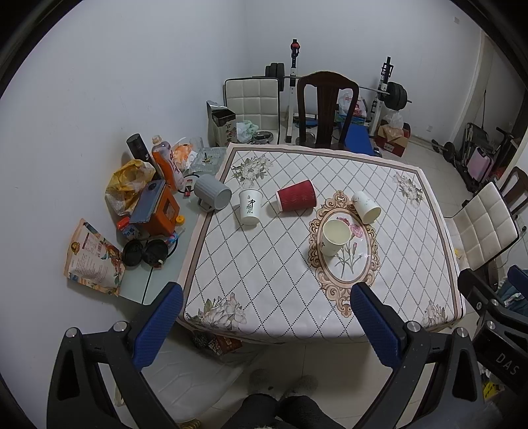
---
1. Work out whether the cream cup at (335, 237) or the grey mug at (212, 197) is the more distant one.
The grey mug.
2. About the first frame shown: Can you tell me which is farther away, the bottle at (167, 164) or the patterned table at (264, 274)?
The bottle.
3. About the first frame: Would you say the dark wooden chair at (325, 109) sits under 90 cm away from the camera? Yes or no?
No.
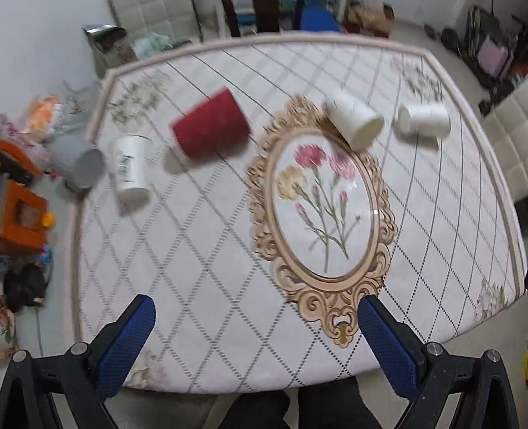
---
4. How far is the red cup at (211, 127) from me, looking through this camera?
35.7 cm.
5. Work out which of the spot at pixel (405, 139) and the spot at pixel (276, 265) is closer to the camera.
The spot at pixel (276, 265).
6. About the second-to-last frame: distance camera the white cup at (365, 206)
55.3 cm.
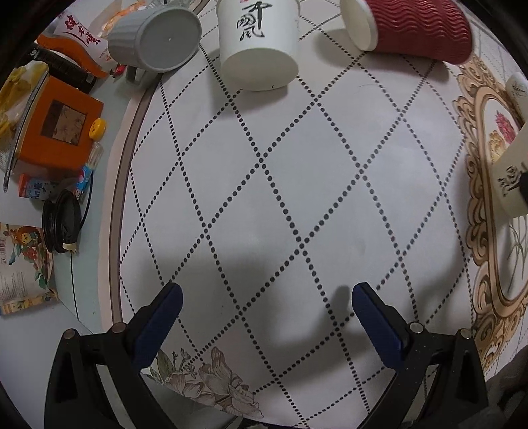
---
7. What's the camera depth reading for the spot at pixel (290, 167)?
13.6 cm.
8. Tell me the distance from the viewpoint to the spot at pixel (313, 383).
11.6 cm.
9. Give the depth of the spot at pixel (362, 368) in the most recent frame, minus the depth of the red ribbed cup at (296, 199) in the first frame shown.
-46.7 cm.
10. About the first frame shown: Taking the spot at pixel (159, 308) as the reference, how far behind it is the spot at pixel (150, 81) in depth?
44.4 cm.
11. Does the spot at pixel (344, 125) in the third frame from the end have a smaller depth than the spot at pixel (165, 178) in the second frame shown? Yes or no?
No.
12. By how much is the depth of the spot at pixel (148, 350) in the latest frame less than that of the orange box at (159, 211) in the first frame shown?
45.7 cm.
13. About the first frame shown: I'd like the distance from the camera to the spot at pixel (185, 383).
43.1 cm.
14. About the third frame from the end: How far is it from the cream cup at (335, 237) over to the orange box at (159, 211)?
48.0 cm.
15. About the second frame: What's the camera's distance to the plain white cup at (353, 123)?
35.2 cm.
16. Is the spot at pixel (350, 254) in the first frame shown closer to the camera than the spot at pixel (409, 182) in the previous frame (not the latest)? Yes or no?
No.
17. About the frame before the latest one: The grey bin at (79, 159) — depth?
33.9 cm.
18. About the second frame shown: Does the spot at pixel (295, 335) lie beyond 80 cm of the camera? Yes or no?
No.
